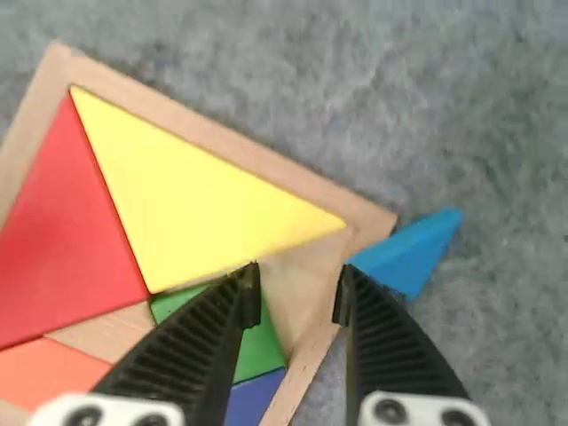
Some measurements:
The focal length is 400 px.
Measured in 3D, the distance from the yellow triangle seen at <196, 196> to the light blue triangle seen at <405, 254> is 7 cm.
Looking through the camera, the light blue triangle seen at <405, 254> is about 14 cm away.
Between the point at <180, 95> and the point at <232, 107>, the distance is 2 cm.
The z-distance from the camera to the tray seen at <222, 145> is 13 cm.
